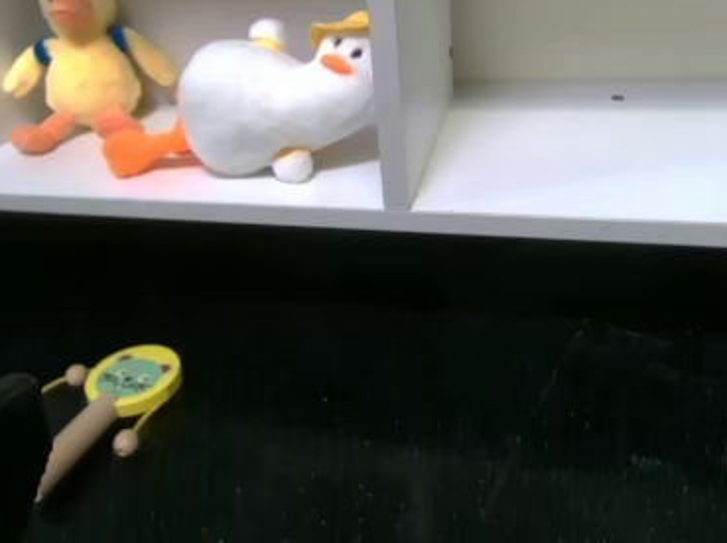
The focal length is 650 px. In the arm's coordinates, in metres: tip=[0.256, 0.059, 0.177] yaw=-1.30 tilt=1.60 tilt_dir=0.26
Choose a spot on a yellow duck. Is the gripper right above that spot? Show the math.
Yellow duck: pixel (79, 56)
Going straight down, the gripper lands: below the image
Offset right in the image: about -0.200 m
Offset up in the image: about 0.365 m
Image right, in the arm's axes = (cos(yaw), sin(yaw)) = (cos(-1.30), sin(-1.30)) = (0.267, -0.964)
Image up, in the arm's axes = (-sin(yaw), cos(yaw)) = (0.964, 0.267)
Move = offset right * image right + offset up * image up = -0.200 * (0.267, -0.964) + 0.365 * (0.964, 0.267) = (0.298, 0.290) m
New position = tip + move = (0.256, 0.059) + (0.298, 0.290) = (0.554, 0.349) m
Length of the move = sqrt(0.298^2 + 0.290^2) = 0.416 m
Lined up (within 0.02 m)? 0.416 >= 0.02, so no
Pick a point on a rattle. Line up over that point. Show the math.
Rattle: pixel (125, 382)
Going straight down, the gripper lands: below the image
Offset right in the image: about -0.142 m
Offset up in the image: about 0.181 m
Image right, in the arm's axes = (cos(yaw), sin(yaw)) = (cos(-1.30), sin(-1.30)) = (0.267, -0.964)
Image up, in the arm's axes = (-sin(yaw), cos(yaw)) = (0.964, 0.267)
Move = offset right * image right + offset up * image up = -0.142 * (0.267, -0.964) + 0.181 * (0.964, 0.267) = (0.137, 0.185) m
New position = tip + move = (0.256, 0.059) + (0.137, 0.185) = (0.393, 0.244) m
Length of the move = sqrt(0.137^2 + 0.185^2) = 0.230 m
Lined up before moving (within 0.02 m)? 0.230 >= 0.02, so no
